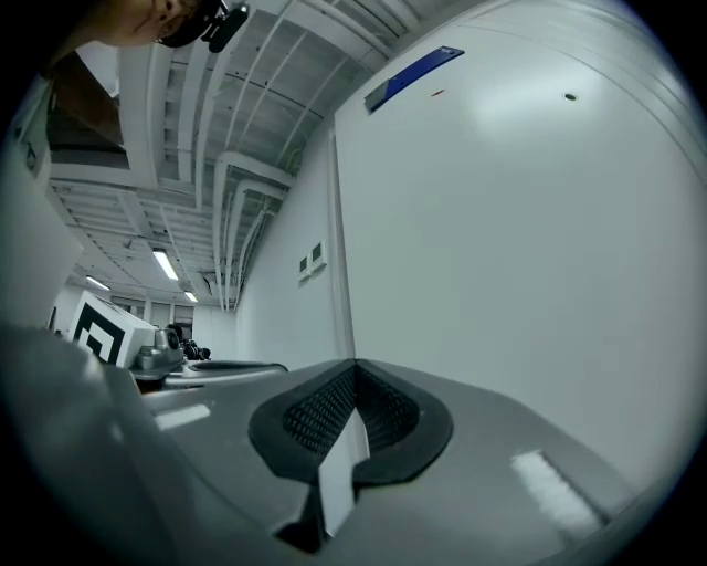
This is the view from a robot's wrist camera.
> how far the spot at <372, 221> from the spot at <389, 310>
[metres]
0.145 m.
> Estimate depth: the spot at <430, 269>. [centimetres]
19.1 cm.
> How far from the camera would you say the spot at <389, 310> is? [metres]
0.222 m.
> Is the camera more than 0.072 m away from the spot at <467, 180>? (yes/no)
Yes.
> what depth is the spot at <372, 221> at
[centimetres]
26.7 cm.
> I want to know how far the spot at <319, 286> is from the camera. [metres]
0.490 m.
